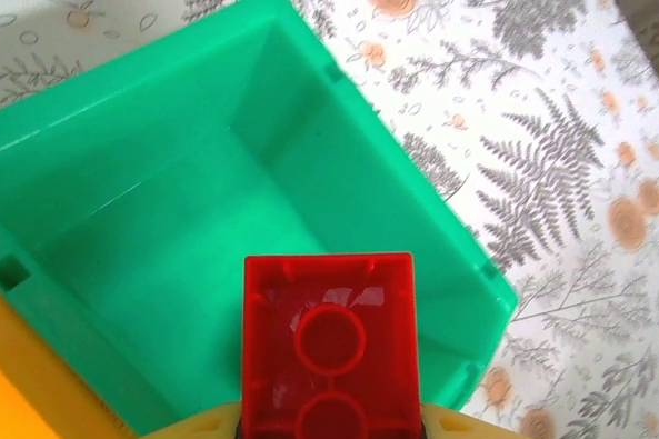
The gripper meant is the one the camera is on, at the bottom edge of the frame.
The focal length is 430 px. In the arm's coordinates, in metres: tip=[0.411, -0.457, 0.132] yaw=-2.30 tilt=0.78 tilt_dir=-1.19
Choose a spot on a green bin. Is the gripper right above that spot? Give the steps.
Green bin: pixel (186, 189)
Where the gripper would land: (331, 425)
Gap right in the picture ≈ -0.025 m
Gap up in the picture ≈ 0.092 m
Picture right, in the arm's axes = (cos(yaw), sin(yaw)) = (cos(-2.30), sin(-2.30)) = (-0.666, -0.746)
Picture up, in the arm's axes = (-sin(yaw), cos(yaw)) = (0.746, -0.666)
Move = gap right × picture right + gap up × picture up = -0.025 × (-0.666, -0.746) + 0.092 × (0.746, -0.666) = (0.085, -0.043) m
Target = tip + move = (0.411, -0.457) + (0.085, -0.043) = (0.496, -0.500) m
Length of the move = √(0.085² + (-0.043)²) = 0.095 m
Lined up (within 0.02 m)? 0.095 ≥ 0.02, so no
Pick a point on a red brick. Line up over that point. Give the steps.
Red brick: pixel (330, 367)
Where the gripper would land: (331, 425)
Gap right in the picture ≈ -0.008 m
Gap up in the picture ≈ 0.013 m
Picture right, in the arm's axes = (cos(yaw), sin(yaw)) = (cos(-2.30), sin(-2.30)) = (-0.666, -0.746)
Picture up, in the arm's axes = (-sin(yaw), cos(yaw)) = (0.746, -0.666)
Move = gap right × picture right + gap up × picture up = -0.008 × (-0.666, -0.746) + 0.013 × (0.746, -0.666) = (0.015, -0.003) m
Target = tip + move = (0.411, -0.457) + (0.015, -0.003) = (0.426, -0.460) m
Length of the move = √(0.015² + (-0.003)²) = 0.015 m
Already lined up (within 0.02 m)? 0.015 < 0.02, so yes
